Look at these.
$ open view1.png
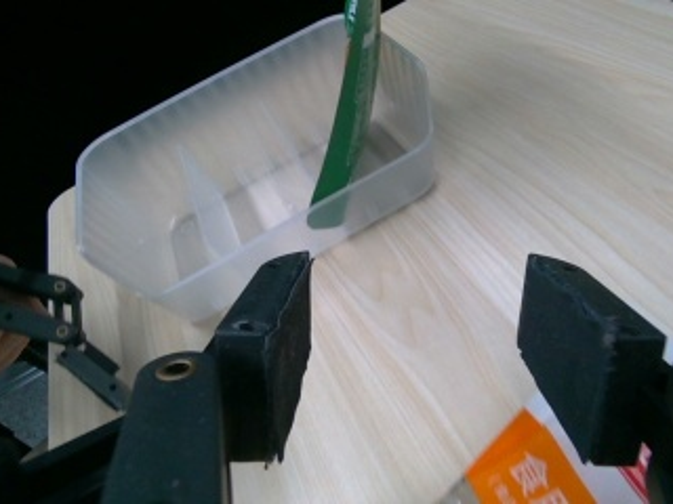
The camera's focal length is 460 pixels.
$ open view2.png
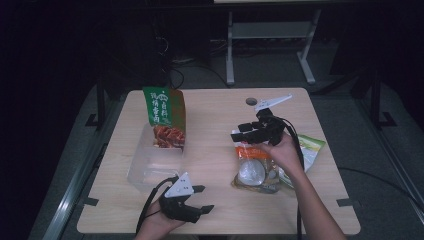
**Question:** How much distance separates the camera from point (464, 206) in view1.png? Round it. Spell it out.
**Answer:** thirteen inches

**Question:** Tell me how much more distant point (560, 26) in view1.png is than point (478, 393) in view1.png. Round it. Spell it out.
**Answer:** seven inches

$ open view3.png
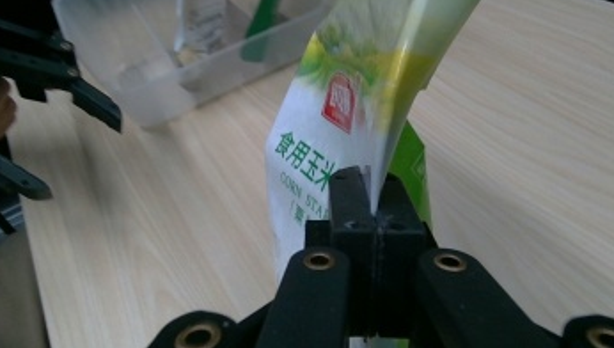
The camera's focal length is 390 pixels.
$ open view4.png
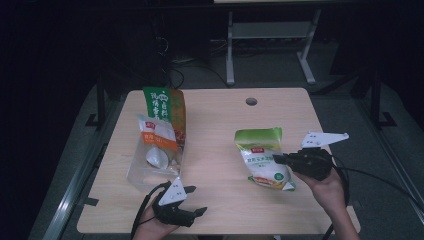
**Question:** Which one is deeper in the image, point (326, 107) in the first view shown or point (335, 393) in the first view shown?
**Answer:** point (326, 107) in the first view shown

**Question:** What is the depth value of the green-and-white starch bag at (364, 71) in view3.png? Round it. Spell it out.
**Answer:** four inches

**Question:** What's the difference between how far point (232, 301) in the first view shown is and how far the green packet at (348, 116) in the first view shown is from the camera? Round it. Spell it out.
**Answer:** three inches

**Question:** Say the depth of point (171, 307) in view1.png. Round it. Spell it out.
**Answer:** twelve inches

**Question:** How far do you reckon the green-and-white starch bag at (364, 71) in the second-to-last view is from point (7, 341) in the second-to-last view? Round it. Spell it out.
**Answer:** sixteen inches

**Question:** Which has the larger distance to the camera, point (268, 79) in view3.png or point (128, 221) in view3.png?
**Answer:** point (268, 79) in view3.png

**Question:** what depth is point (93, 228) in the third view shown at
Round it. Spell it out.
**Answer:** twelve inches

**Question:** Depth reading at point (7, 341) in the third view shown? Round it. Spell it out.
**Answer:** fourteen inches

